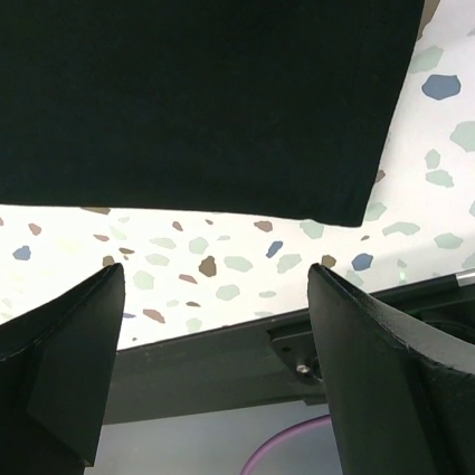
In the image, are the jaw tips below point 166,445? No.
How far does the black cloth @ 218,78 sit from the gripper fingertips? Approximately 3.7 in.
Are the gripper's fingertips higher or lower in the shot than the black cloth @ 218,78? Lower.
